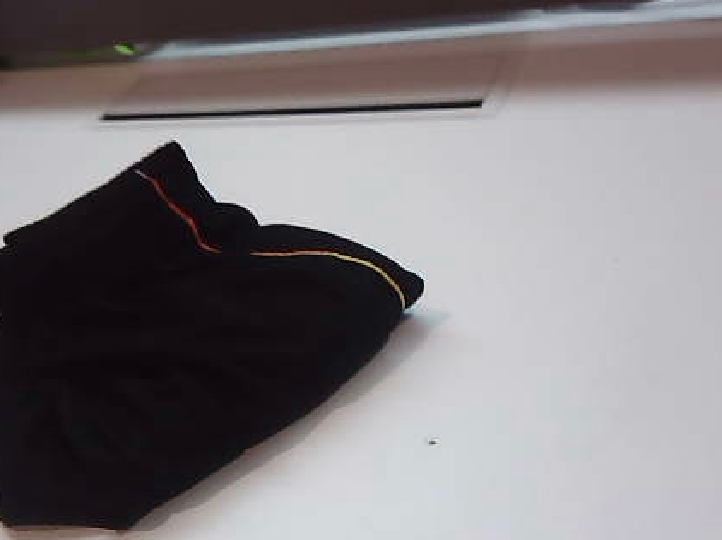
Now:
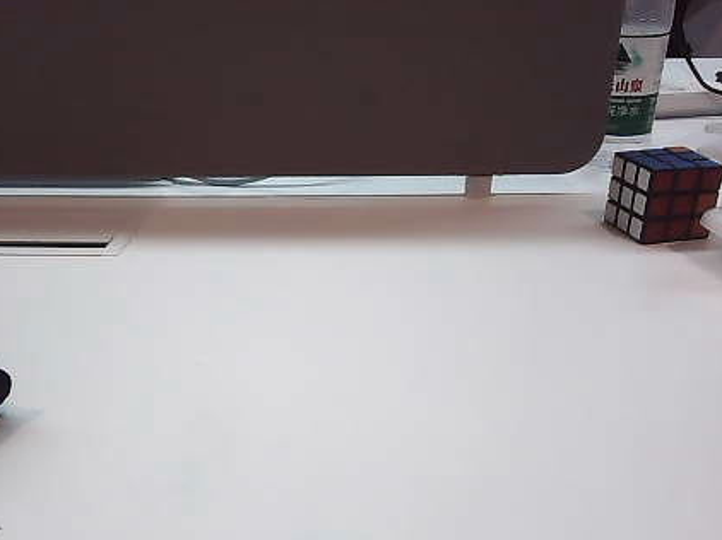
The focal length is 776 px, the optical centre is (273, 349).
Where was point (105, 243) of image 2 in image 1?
[480, 101]
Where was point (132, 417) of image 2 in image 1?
[548, 325]
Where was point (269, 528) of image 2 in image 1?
out of view
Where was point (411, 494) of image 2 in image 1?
out of view
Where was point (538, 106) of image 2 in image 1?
out of view
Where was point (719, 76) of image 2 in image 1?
out of view
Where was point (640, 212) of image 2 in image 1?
out of view
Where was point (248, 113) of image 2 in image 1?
out of view
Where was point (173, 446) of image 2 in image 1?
[602, 364]
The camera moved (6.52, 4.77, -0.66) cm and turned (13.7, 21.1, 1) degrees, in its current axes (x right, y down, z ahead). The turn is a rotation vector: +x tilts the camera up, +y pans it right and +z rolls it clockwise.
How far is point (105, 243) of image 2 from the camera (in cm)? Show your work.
Match in image 1: (480, 101)
Lens distortion: small
Without the rotation = (480, 101) rotated by (-13.7, -21.1, -1) degrees = (183, 299)
Shift in x = 183 - 105 = 78 px
Pixels from centre = 183 - 273 = -90 px
Depth = (focal length * move right - pixels from centre * move ahead) / shift = (776 * 6.52 - (-90) * (-0.66)) / 78 = (5059.52 - 59.4) / 78 = 5000.12 / 78 = 64.1 cm
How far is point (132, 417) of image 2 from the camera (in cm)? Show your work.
Match in image 1: (548, 325)
Lens distortion: small
Without the rotation = (548, 325) rotated by (-13.7, -21.1, -1) degrees = (254, 509)
Shift in x = 254 - 132 = 122 px
Pixels from centre = 254 - 273 = -19 px
Depth = (focal length * move right - pixels from centre * move ahead) / shift = (776 * 6.52 - (-19) * (-0.66)) / 122 = (5059.52 - 12.54) / 122 = 5046.98 / 122 = 41.4 cm
